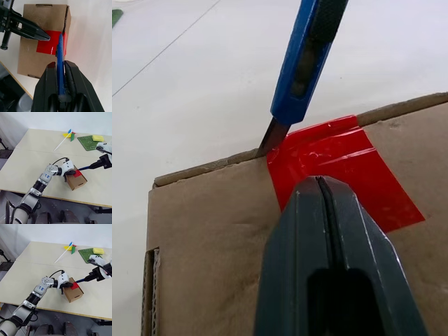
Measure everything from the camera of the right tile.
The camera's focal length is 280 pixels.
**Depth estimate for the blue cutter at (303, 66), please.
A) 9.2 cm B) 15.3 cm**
A) 9.2 cm

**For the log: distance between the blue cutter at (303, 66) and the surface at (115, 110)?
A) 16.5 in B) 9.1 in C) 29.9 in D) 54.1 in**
B) 9.1 in

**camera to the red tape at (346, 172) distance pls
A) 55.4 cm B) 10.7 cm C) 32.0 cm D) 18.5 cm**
B) 10.7 cm

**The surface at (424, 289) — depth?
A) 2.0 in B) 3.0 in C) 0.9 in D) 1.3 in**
B) 3.0 in

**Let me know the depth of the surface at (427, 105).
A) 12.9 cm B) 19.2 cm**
A) 12.9 cm

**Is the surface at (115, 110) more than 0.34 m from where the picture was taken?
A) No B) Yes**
A) No

